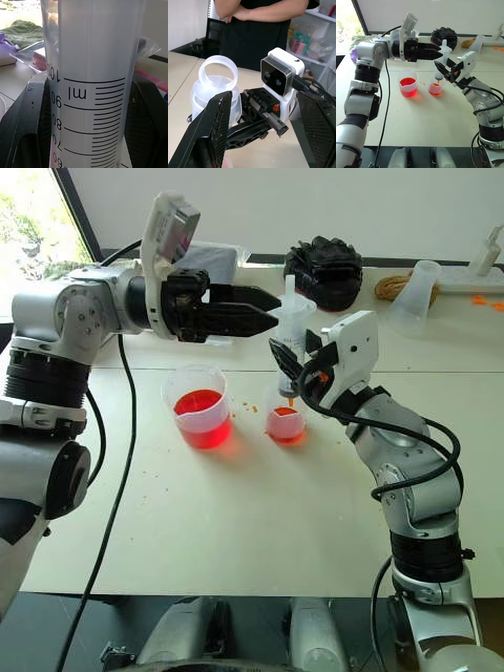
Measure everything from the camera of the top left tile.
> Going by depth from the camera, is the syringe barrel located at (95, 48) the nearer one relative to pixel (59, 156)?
Yep
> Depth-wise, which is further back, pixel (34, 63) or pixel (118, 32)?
Pixel (34, 63)
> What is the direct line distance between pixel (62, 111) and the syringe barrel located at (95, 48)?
0.029 meters
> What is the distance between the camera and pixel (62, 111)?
0.080 meters
